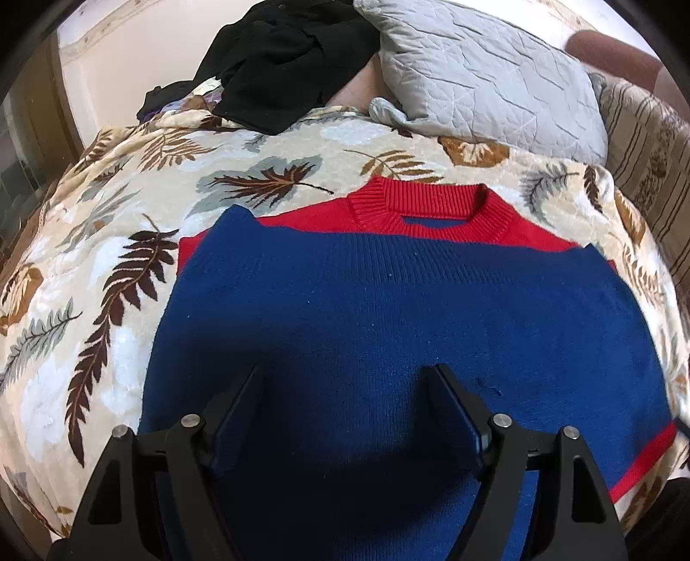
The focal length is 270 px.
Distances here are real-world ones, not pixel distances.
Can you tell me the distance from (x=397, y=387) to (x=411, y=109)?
39.4cm

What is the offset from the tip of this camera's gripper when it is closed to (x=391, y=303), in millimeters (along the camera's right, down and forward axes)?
(26, -31, 11)

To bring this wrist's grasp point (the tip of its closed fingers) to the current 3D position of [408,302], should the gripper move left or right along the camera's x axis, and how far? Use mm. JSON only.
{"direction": "right", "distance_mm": 36}

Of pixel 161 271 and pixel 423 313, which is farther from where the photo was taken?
pixel 161 271

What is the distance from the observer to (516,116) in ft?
0.962

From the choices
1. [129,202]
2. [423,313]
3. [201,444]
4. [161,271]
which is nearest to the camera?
[201,444]

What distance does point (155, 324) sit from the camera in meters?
0.154

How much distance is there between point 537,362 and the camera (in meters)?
0.117

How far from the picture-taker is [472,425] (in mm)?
70

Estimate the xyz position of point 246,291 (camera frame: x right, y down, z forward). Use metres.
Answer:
(-0.055, -0.003, 0.142)

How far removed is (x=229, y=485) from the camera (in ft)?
0.280

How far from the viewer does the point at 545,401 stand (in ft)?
0.334

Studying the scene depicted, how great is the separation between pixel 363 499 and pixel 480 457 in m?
0.051

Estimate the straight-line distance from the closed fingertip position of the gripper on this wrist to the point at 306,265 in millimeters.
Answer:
66

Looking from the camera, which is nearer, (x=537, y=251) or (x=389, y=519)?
(x=389, y=519)

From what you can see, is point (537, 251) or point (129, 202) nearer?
point (537, 251)

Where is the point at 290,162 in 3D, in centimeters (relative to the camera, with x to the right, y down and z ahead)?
(-6.5, -16.2, 28.7)

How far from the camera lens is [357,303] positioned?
0.141 m

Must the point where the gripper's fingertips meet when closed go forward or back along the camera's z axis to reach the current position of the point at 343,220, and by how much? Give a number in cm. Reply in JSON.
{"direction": "forward", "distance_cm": 7.1}

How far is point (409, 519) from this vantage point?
0.247ft

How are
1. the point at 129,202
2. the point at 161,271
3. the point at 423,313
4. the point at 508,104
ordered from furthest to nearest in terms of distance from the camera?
the point at 508,104
the point at 129,202
the point at 161,271
the point at 423,313

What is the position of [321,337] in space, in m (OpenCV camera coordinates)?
(-0.011, 0.019, 0.128)

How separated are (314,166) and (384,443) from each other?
28.5cm

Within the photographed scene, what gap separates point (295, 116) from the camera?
36.6cm

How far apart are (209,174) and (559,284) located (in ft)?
1.238

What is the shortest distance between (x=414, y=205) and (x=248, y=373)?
0.194 m

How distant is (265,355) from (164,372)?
5.5 centimetres
